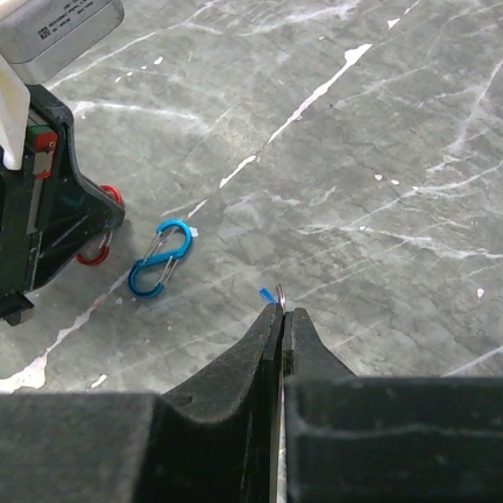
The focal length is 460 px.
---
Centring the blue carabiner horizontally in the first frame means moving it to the right.
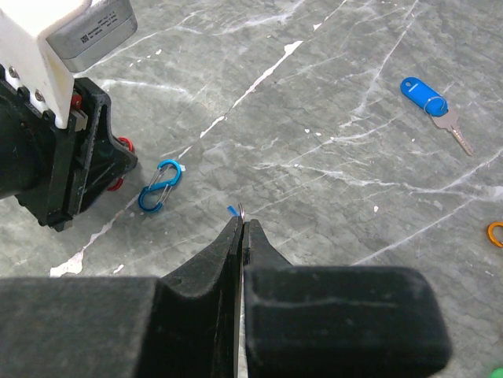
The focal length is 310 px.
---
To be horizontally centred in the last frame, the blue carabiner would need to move right.
